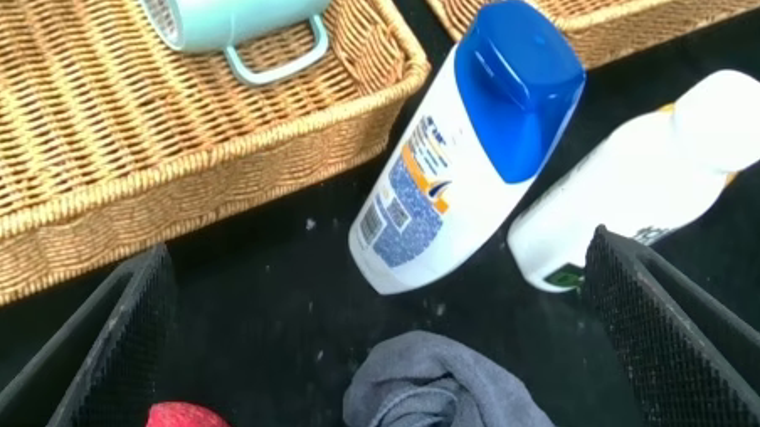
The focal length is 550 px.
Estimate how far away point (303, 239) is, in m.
0.314
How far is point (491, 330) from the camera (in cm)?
32.1
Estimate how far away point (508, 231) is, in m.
0.352
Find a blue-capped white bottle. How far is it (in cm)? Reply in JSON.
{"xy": [490, 121], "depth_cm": 18.7}
